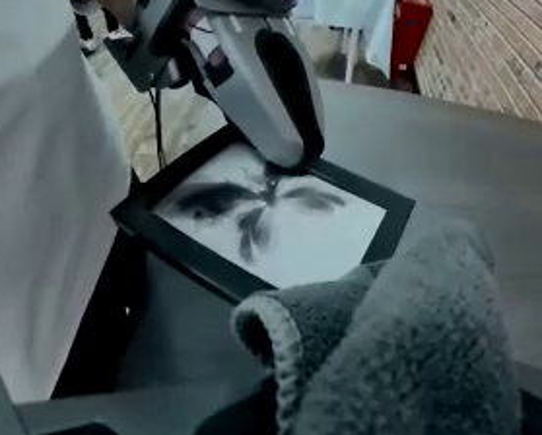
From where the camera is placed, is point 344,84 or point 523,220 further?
point 344,84

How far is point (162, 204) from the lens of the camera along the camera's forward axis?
190mm

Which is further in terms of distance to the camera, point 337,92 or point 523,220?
point 337,92

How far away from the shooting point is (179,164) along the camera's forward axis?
0.689 feet

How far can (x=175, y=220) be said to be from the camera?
0.182 meters

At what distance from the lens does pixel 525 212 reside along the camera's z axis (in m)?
0.335

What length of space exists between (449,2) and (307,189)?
5.860 feet

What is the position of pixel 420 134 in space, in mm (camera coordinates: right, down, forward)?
(241, -143, 439)

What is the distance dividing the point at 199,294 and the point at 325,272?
213 mm

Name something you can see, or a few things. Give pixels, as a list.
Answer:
- cloth (389, 379)

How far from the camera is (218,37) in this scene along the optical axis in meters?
0.164

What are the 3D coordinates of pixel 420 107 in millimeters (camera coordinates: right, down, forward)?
(267, -212, 482)

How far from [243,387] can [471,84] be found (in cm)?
132.6

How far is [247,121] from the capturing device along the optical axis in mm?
186

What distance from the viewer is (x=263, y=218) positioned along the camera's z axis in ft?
0.583

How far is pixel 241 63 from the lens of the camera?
166 mm

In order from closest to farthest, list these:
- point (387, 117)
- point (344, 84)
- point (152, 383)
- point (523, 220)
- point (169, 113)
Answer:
point (152, 383)
point (523, 220)
point (387, 117)
point (344, 84)
point (169, 113)

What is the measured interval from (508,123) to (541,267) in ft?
1.142
